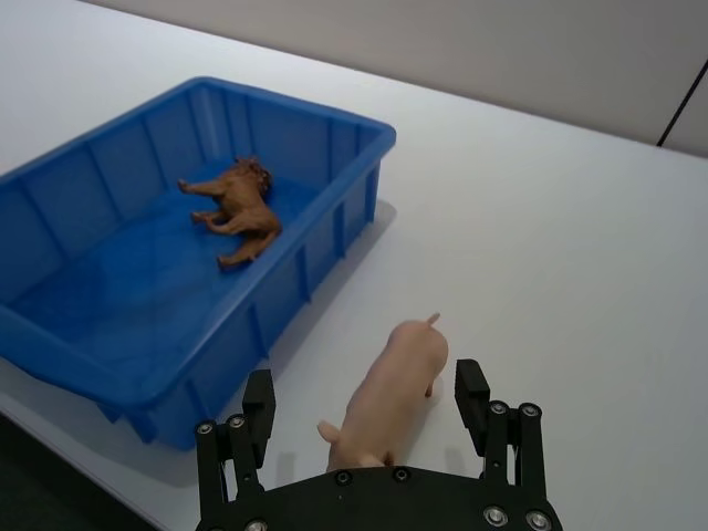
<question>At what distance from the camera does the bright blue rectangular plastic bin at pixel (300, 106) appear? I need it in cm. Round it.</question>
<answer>Roughly 32 cm.</answer>
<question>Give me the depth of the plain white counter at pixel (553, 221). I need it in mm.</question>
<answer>Depth: 352 mm.</answer>
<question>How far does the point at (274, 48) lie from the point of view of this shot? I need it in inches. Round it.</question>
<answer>Roughly 23 in from the viewpoint.</answer>
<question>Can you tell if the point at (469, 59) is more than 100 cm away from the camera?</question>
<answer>No</answer>
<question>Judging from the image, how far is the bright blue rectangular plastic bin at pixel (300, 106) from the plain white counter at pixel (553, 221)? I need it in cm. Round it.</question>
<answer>I get 22 cm.</answer>
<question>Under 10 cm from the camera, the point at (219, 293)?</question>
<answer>No</answer>
